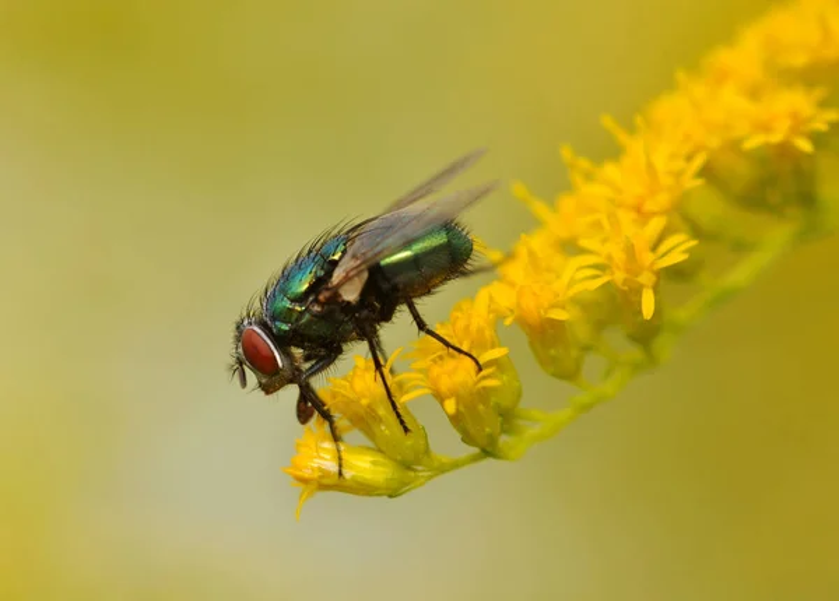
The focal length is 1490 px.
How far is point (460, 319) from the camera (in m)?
0.044
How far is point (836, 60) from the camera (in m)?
0.050
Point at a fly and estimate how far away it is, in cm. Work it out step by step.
Position in the image: (355, 292)
Edge pixels: (244, 387), (495, 183)
Apparent size = sqrt((495 - 244)^2 + (387 - 183)^2) = 323 px
Physical size: about 1.0 cm
Depth = focal length * physical size / apparent size = 1490 * 1.0 / 323 = 4.6 cm
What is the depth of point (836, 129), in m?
0.051
